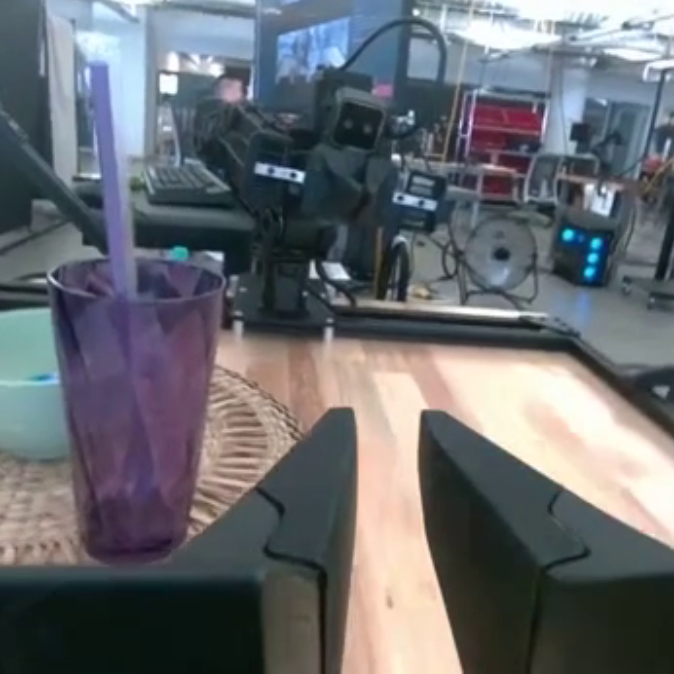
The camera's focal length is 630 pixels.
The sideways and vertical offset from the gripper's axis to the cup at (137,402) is 10.8 cm left and 9.2 cm down.
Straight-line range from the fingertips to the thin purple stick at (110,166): 20.1 cm.
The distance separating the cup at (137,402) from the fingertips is 23.6 cm.
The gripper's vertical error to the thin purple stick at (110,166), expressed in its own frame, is 2.6 cm up.
